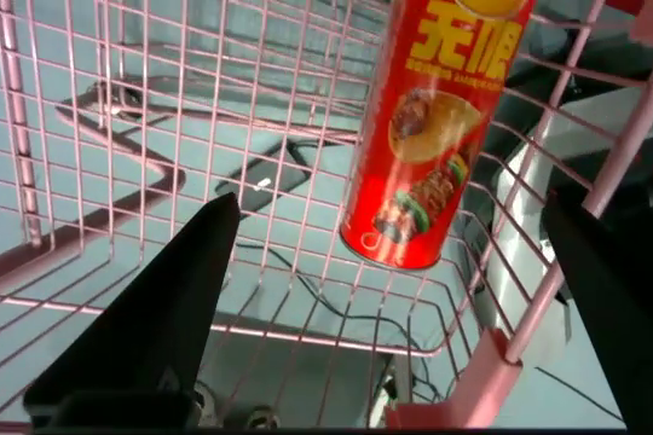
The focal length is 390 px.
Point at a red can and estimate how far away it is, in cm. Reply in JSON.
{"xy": [449, 52], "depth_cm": 17.9}
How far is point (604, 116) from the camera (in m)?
0.646
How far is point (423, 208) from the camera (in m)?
0.213
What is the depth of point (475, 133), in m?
0.203
